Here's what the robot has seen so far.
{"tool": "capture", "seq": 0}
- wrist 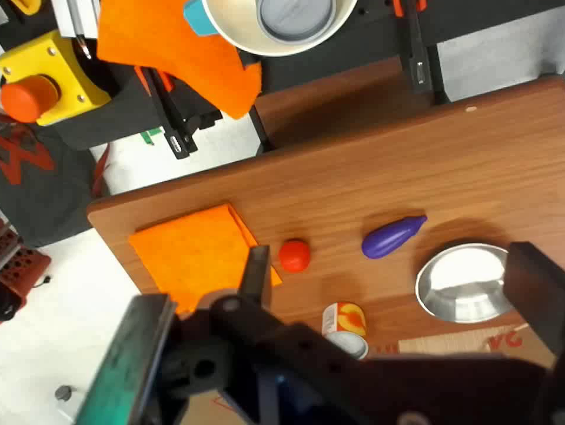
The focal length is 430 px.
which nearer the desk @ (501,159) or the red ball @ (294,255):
The desk.
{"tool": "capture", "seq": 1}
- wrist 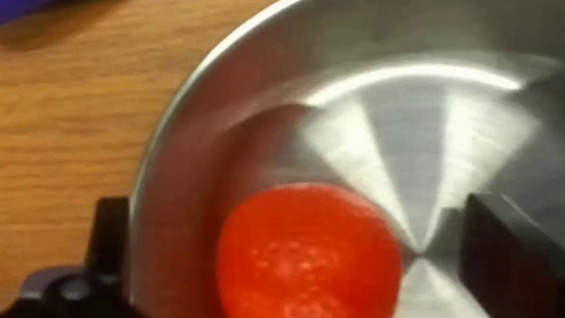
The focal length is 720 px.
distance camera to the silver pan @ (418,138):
7 in.
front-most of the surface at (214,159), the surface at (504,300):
The surface at (504,300).
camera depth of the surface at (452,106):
7 in.
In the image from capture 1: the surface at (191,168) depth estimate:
7 in.
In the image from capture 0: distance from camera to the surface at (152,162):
53 in.
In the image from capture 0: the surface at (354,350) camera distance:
23 in.
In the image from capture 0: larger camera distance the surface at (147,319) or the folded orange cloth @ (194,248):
The folded orange cloth @ (194,248).
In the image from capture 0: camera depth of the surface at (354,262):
23 in.
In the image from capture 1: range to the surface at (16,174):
8 in.
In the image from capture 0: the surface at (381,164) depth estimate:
20 in.
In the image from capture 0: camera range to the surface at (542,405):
3 in.
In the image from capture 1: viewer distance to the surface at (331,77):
7 in.
